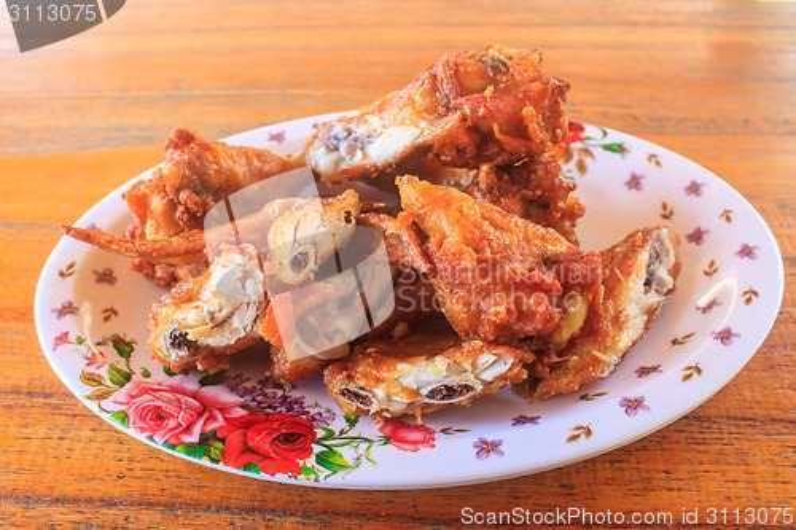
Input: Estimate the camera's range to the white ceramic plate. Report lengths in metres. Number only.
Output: 0.317
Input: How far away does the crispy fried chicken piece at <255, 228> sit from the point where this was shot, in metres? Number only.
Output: 0.349
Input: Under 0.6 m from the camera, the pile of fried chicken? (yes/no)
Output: yes
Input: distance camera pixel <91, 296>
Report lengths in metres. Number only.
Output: 0.374
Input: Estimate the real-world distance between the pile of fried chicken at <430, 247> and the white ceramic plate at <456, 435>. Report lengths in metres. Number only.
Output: 0.058
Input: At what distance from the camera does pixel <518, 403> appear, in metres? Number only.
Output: 0.333
